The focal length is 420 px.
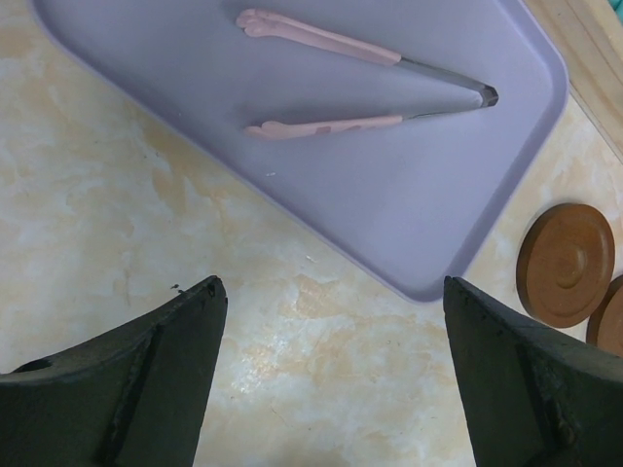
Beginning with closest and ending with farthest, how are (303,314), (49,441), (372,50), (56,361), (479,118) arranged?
(49,441)
(56,361)
(372,50)
(303,314)
(479,118)

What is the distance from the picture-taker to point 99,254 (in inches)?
9.09

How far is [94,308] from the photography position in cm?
23.4

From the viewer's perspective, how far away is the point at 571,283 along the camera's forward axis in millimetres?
356

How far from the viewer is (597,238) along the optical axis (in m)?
0.354

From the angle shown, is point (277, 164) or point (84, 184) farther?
point (277, 164)

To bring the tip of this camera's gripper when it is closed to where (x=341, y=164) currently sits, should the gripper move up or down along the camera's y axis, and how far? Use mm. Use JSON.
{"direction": "up", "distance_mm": 63}

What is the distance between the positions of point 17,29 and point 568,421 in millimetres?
262

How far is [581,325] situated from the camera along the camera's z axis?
1.242 feet

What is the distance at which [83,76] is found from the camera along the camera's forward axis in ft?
0.712

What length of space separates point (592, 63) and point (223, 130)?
270 millimetres

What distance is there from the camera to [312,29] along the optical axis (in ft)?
0.752

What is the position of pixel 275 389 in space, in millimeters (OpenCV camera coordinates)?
(-23, 103, 278)

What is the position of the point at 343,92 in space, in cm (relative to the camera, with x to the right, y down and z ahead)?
(2.0, -8.8, 26.3)

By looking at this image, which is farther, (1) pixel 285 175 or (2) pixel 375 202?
(2) pixel 375 202

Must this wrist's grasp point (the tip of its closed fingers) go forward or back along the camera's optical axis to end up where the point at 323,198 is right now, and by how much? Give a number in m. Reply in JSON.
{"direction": "forward", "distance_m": 0.121}

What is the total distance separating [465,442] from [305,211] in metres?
0.245

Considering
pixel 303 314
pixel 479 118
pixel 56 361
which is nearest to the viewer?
pixel 56 361

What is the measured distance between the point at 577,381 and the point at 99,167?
0.752 feet

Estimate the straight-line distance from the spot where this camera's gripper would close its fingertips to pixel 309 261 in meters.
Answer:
0.125

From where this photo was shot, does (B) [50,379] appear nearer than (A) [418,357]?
Yes

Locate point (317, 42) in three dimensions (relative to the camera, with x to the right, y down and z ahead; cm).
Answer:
(0.4, -11.0, 24.2)

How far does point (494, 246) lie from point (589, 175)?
120 mm

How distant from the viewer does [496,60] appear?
29.9cm

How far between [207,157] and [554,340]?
19.3cm

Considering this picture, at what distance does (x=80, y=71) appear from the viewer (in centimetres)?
21.6

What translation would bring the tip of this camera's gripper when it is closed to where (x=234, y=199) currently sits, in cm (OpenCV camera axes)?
(-5.4, -3.9, 10.3)
